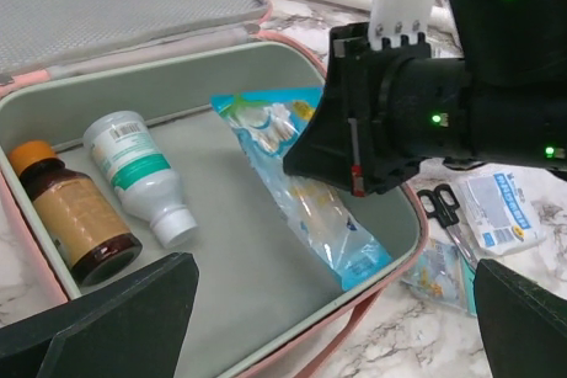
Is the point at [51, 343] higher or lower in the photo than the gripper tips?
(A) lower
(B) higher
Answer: A
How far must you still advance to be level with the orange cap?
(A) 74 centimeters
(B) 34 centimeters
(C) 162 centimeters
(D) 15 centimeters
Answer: D
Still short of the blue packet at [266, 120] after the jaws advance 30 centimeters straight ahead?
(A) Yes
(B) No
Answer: B
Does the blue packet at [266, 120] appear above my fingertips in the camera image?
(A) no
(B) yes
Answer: B
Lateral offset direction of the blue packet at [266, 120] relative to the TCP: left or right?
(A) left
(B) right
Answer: A
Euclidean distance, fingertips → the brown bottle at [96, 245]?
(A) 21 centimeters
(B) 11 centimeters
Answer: A
